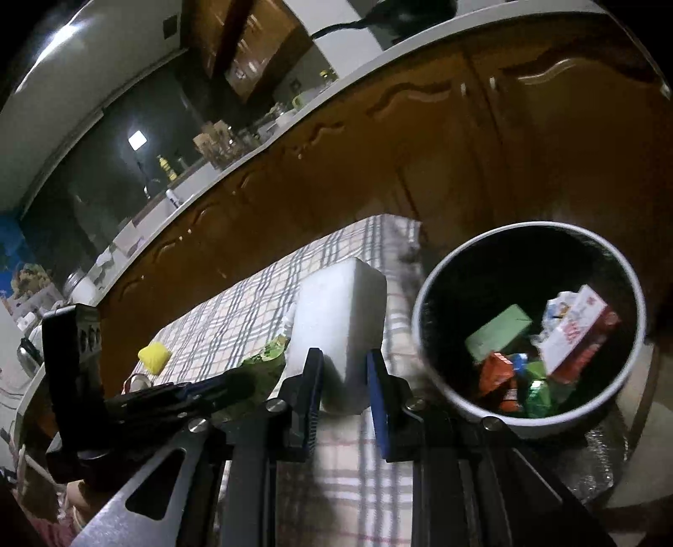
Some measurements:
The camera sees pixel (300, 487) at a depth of 16.8 centimetres.
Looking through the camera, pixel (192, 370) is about 40.1 centimetres away.
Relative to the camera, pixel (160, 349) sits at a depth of 49.2 centimetres.
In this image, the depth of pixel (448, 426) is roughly 6.5 centimetres.
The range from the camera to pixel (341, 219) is 138.4 centimetres.
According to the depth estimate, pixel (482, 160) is 49.4 centimetres from the camera.
